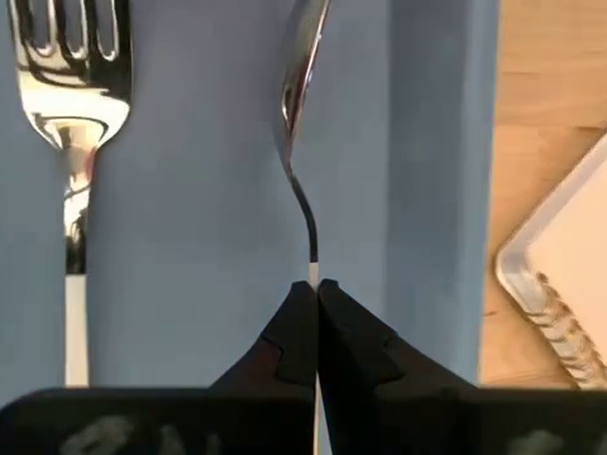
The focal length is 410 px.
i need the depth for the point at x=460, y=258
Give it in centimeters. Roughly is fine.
14

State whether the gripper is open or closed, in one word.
Closed

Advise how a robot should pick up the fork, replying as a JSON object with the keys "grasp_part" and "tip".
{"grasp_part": "handle", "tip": "Close the fingers across the narrow white handle and lift gently, keeping clear of the tines."}

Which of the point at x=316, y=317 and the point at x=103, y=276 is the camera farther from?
point at x=103, y=276

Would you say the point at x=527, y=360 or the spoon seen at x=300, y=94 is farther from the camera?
point at x=527, y=360

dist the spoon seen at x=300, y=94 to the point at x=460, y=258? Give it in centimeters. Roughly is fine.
8

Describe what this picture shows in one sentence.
A dark gripper is over a blue tray holding a fork and another piece of shiny metal cutlery, both with white handles, while a spiral-bound notepad lies on the wooden surface to the right.

